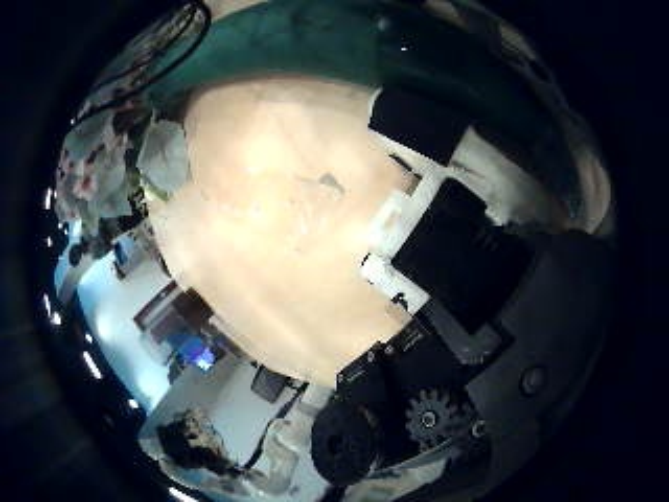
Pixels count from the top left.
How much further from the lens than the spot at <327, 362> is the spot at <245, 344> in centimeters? 26.4 cm
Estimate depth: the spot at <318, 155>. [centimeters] 6.6 cm
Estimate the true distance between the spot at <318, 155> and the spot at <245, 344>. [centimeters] 65.2 cm
